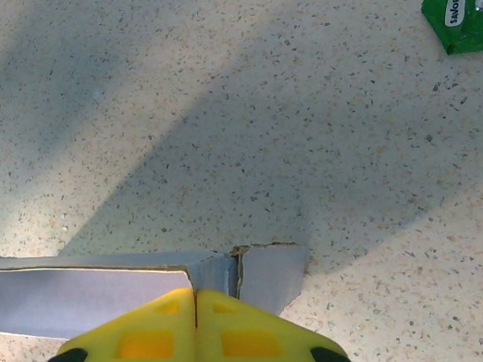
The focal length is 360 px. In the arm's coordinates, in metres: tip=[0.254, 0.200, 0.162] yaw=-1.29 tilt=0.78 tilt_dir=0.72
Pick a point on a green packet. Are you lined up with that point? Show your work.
Green packet: at (461, 0)
Where the gripper would land, going straight down: (290, 279)
Offset right in the picture: about 0.112 m
Offset up in the picture: about 0.157 m
Picture right, in the arm's axes = (cos(yaw), sin(yaw)) = (cos(-1.29), sin(-1.29)) = (0.277, -0.961)
Picture up, in the arm's axes = (-sin(yaw), cos(yaw)) = (0.961, 0.277)
Move = offset right * picture right + offset up * picture up = 0.112 * (0.277, -0.961) + 0.157 * (0.961, 0.277) = (0.182, -0.064) m
Goal = tip + move = (0.254, 0.200) + (0.182, -0.064) = (0.436, 0.136) m
Distance to move = sqrt(0.182^2 + (-0.064)^2) = 0.193 m
Lined up (within 0.02 m)? 0.193 >= 0.02, so no
